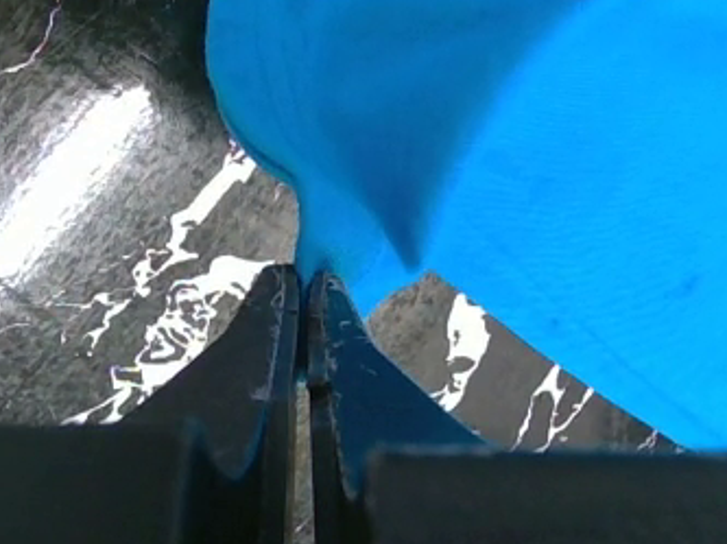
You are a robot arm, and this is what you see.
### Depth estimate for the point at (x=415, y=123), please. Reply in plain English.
In this image, the depth of the point at (x=415, y=123) is roughly 19.7 centimetres.

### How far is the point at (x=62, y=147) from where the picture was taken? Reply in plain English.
In camera coordinates, the point at (x=62, y=147) has a depth of 20.4 centimetres.

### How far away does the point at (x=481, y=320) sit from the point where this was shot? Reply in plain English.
As far as I can tell, the point at (x=481, y=320) is 28.1 centimetres from the camera.

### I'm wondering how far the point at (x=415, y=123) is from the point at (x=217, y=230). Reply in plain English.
A straight line from the point at (x=217, y=230) to the point at (x=415, y=123) would be 6.6 centimetres long.

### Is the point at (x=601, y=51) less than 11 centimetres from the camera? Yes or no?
no

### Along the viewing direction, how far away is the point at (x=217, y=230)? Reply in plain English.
The camera sees the point at (x=217, y=230) at a depth of 23.1 centimetres.

